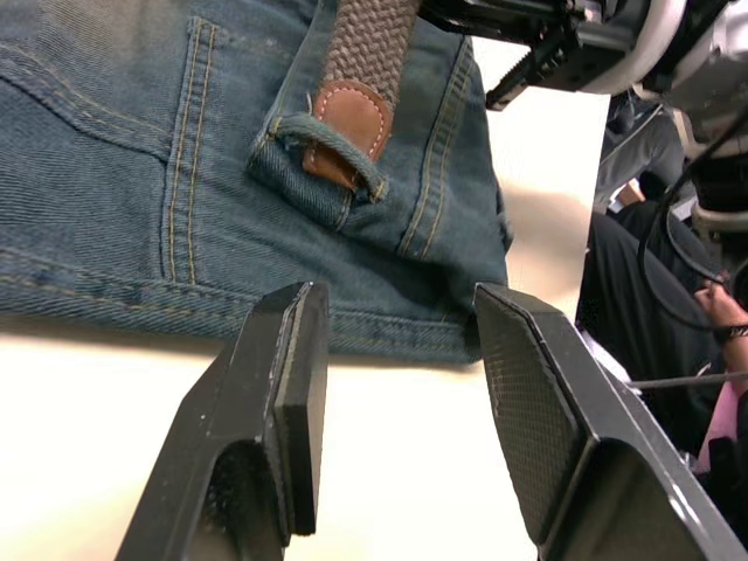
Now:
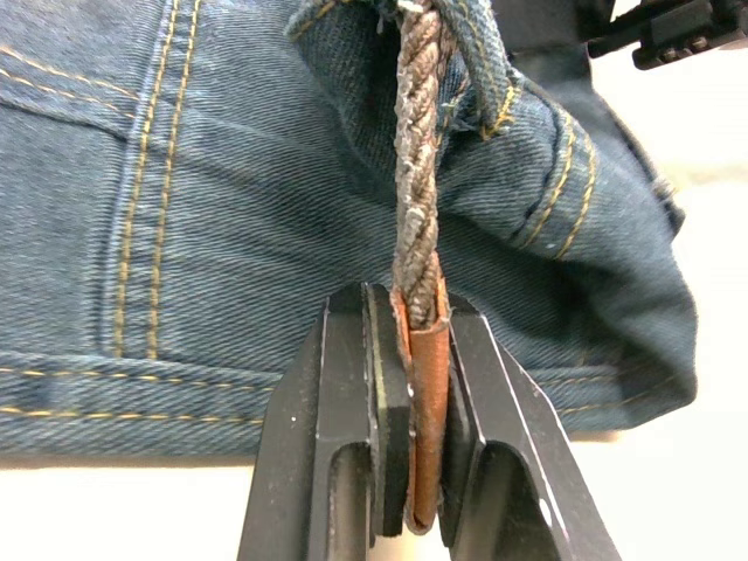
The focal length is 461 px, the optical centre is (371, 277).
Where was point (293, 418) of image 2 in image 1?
on the gripper
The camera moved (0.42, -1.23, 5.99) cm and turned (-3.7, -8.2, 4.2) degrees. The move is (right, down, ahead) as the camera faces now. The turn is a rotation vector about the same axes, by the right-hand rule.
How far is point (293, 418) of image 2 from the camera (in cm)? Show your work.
Match in image 1: it moves with the camera, so can't triangulate
Estimated depth: about 6.5 cm
